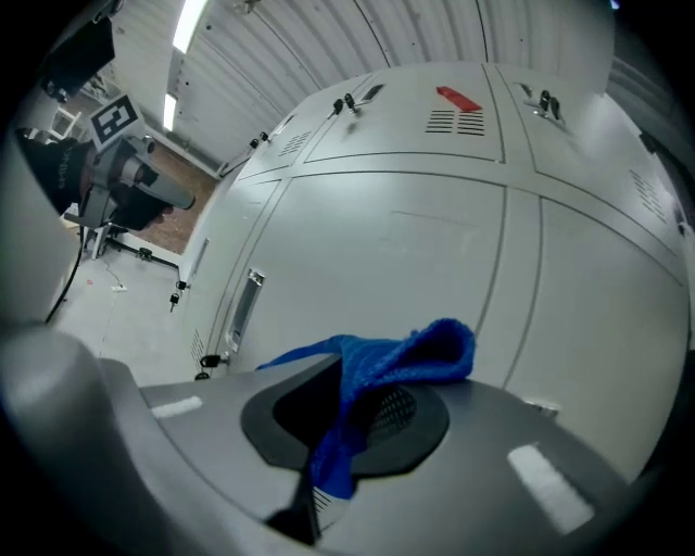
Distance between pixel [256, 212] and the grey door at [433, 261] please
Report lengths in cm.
27

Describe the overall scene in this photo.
A wide-angle view shows a bank of pale grey metal lockers with keys hanging from their locks, under a corrugated ceiling with strip lights. In the foreground, a grey gripper holds a piece of blue fabric. At the left, another dark gripper-like device with a black-and-white square marker is visible.

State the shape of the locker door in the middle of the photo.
Rectangular, curved by lens distortion

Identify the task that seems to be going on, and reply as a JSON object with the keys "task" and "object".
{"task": "holding a cloth up against or near the locker doors, possibly to wipe them", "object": "blue cloth"}

